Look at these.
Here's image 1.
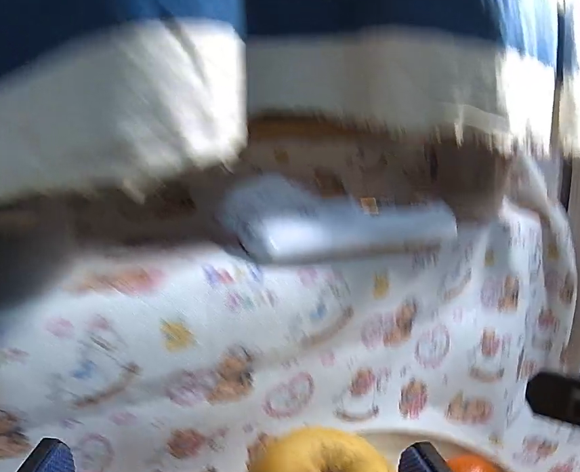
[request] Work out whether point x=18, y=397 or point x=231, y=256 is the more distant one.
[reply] point x=231, y=256
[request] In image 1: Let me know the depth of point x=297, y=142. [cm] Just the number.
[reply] 37.6
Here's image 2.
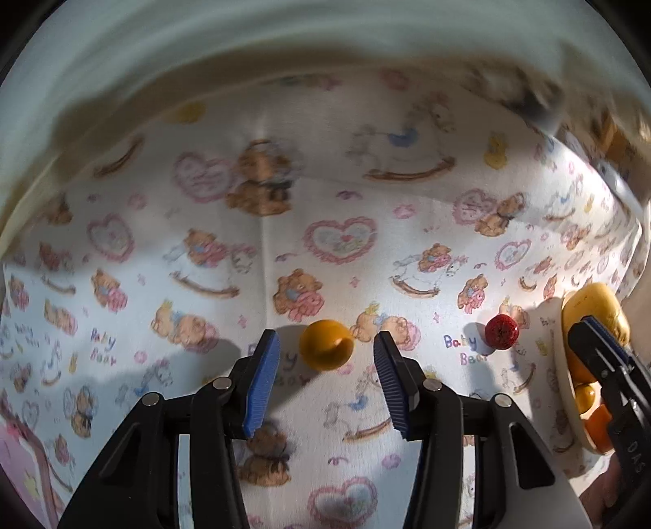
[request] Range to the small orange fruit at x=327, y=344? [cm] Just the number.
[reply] 12.4
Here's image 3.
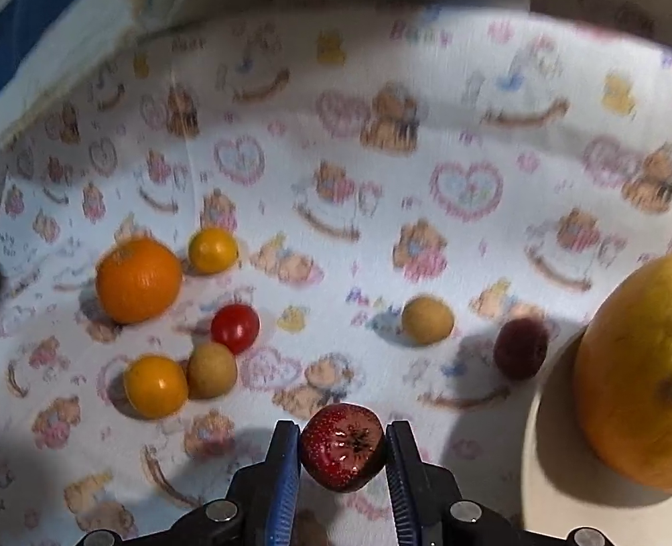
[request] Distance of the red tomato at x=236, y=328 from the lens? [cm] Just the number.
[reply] 18.2
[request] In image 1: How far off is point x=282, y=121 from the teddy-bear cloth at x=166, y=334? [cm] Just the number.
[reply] 25.0
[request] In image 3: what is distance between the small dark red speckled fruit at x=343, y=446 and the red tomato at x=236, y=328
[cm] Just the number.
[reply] 9.3
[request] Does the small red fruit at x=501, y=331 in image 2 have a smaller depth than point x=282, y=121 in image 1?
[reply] Yep.
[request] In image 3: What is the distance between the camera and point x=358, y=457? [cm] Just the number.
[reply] 10.4
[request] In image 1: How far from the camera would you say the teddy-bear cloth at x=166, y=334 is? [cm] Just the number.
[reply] 19.7
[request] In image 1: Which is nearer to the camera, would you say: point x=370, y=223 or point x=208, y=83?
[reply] point x=208, y=83
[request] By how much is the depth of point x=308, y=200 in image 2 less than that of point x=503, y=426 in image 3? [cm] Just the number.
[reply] 4.4
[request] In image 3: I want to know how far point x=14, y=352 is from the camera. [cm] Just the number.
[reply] 20.0
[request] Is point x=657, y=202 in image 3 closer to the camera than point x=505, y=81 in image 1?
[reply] Yep.
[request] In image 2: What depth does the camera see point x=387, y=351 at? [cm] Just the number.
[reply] 10.0
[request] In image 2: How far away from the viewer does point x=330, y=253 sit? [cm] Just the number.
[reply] 13.1
